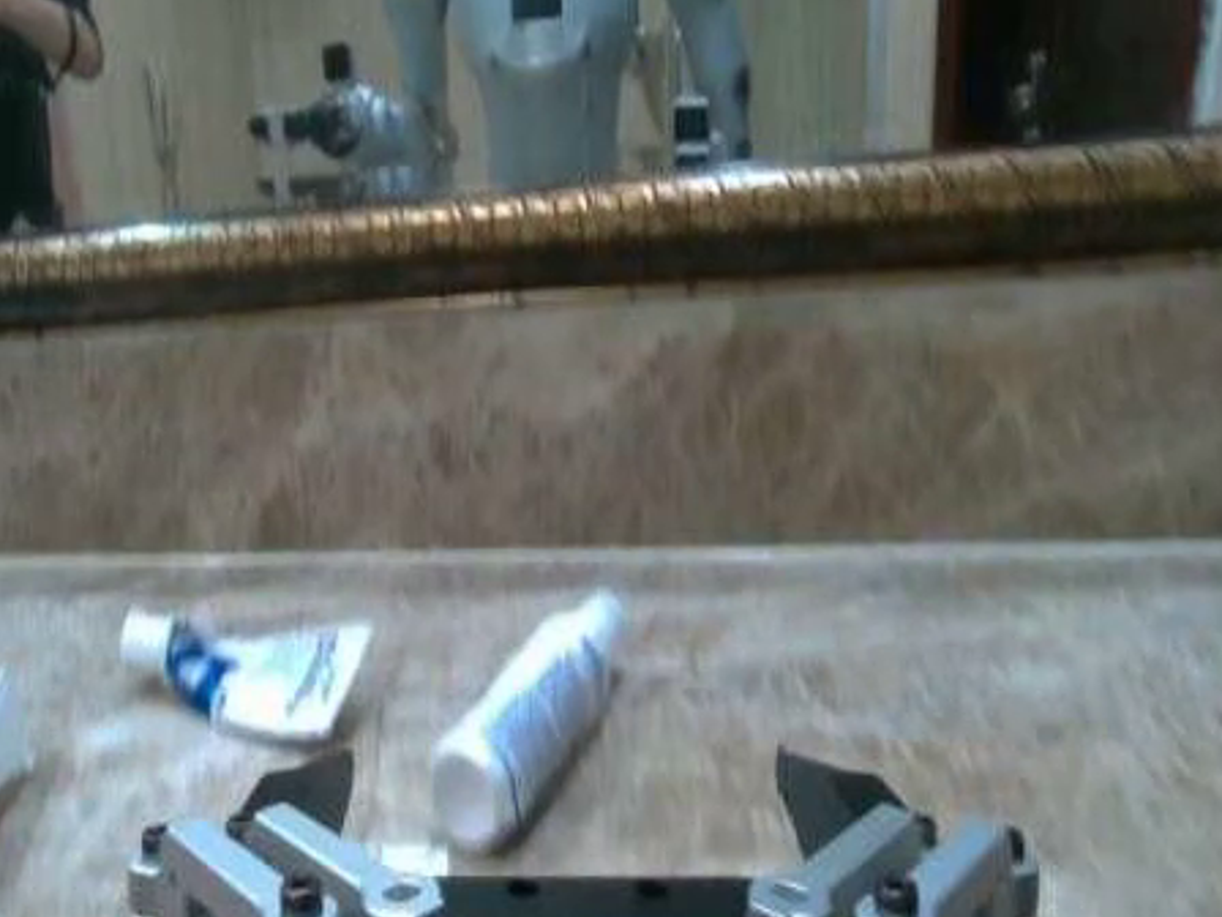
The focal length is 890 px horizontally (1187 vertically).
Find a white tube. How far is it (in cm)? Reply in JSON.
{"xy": [508, 746], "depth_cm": 35.4}
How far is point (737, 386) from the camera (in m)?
0.55
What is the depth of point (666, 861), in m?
0.35
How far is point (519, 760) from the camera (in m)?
0.36
